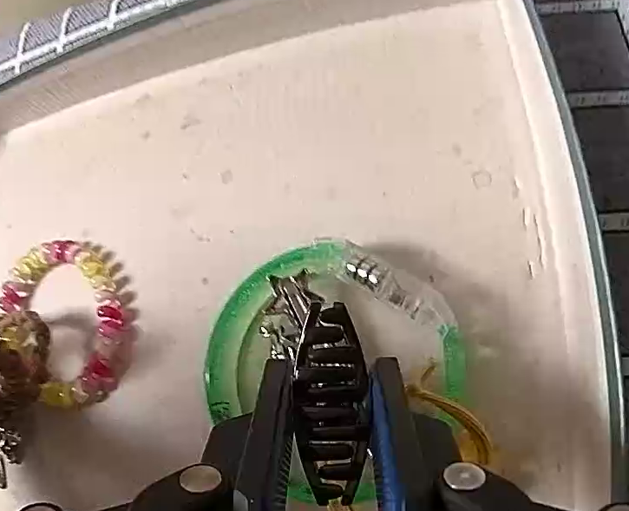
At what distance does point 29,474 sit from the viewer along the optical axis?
18.3cm

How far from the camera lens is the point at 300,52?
0.195 meters

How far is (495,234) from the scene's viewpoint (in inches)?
5.98

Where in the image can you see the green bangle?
(238,328)

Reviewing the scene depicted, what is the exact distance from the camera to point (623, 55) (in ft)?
0.504

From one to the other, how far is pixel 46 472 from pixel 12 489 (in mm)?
26

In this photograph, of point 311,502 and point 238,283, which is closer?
point 311,502

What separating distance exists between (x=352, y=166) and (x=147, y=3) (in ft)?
0.499

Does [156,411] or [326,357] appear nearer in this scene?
[326,357]

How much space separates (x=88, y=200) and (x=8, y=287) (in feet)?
0.170

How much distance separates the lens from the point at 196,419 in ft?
0.541

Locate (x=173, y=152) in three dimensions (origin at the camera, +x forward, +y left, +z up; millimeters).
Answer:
(201, 55, 40)

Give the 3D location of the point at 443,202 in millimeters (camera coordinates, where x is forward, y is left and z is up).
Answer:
(160, -39, 16)

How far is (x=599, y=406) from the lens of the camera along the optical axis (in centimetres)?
11.1

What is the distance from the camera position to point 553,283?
142 millimetres

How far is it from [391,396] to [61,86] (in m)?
0.206

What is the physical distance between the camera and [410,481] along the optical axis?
0.252ft
